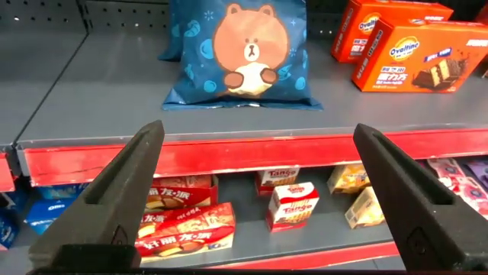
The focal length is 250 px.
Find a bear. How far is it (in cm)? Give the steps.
Location: (237, 53)
Edge pixels: (214, 48), (288, 52)
Apparent size = √((288 − 214)² + (52 − 48)²) = 74 px
Real size ≈ 8.3 cm
Distance from the camera = focal length × real size ÷ apparent size = 250 × 8.3 ÷ 74 = 28.0 cm
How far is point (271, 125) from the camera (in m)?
0.304
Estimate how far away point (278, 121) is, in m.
0.312
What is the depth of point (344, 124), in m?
0.320
